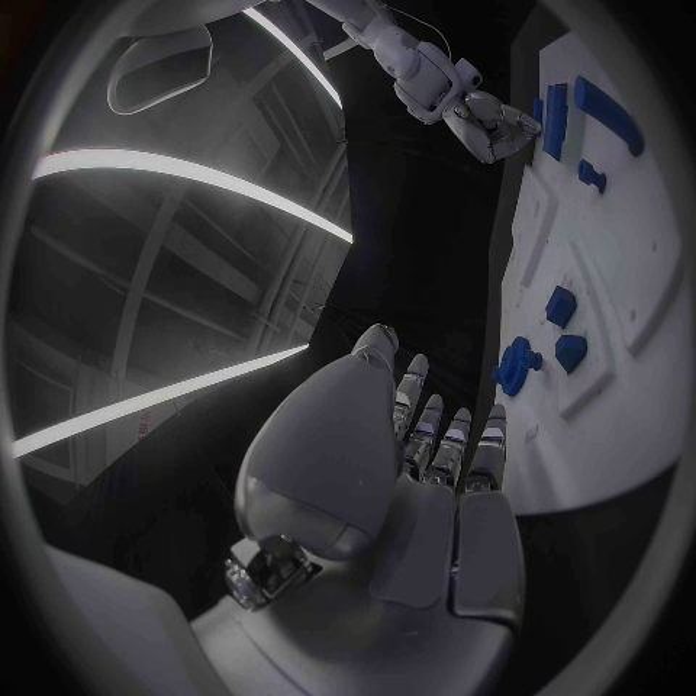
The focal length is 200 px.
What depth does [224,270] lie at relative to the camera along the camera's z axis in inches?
73.65

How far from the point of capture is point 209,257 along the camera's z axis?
5.557ft

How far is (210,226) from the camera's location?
1.665 meters

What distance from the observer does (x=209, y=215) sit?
161.6 cm

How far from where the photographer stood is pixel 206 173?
95.9 cm
